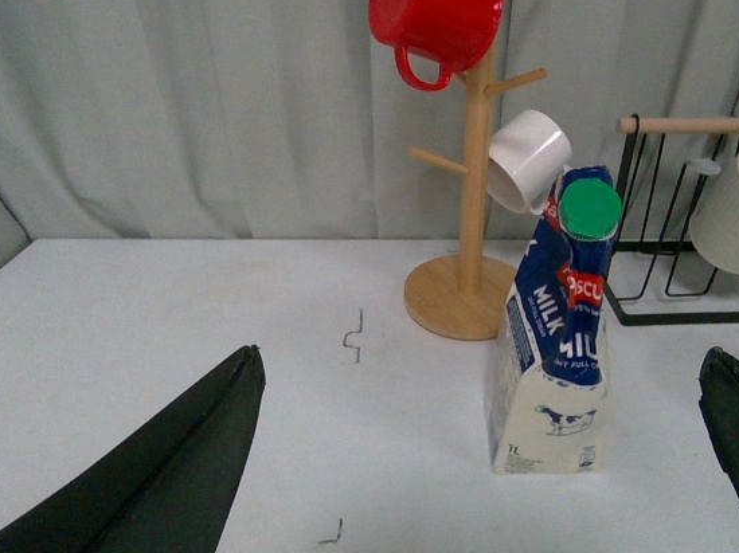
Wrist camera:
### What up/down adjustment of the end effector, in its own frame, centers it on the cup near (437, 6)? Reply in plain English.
The gripper's vertical error to the cup near (437, 6), expressed in its own frame, is 0.028 meters up.

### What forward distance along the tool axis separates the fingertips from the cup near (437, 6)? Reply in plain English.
The approach-axis offset between the TCP and the cup near (437, 6) is 0.292 meters.

